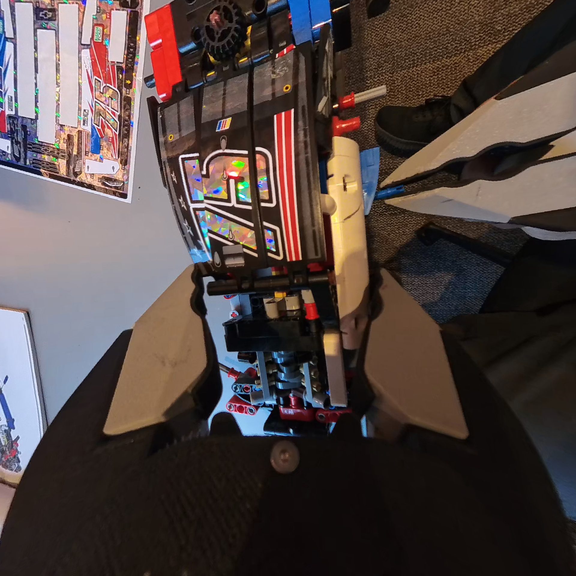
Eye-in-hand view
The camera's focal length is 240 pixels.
Query: Report the depth value at the white side panel at pixel (347, 224).
[a] 11.1 centimetres
[b] 7.2 centimetres
Result: a
Query: The sticker sheet at pixel (62, 87) and the half-built lego car at pixel (249, 199): distance?
[a] 128.4 centimetres
[b] 41.3 centimetres
[c] 72.8 centimetres
[d] 23.4 centimetres
Result: d
Query: depth from camera for the sticker sheet at pixel (62, 87)
[a] 35.0 centimetres
[b] 19.9 centimetres
Result: b
Query: Give an estimate of the distance between the point at (504, 100) and the grey table at pixel (78, 265).
[a] 57.5 centimetres
[b] 172.5 centimetres
[c] 33.2 centimetres
[d] 99.6 centimetres
Result: c
Query: Looking at this photo, what's the depth of the point at (108, 366)?
[a] 4.1 centimetres
[b] 7.3 centimetres
[c] 13.1 centimetres
[d] 23.4 centimetres
Result: b
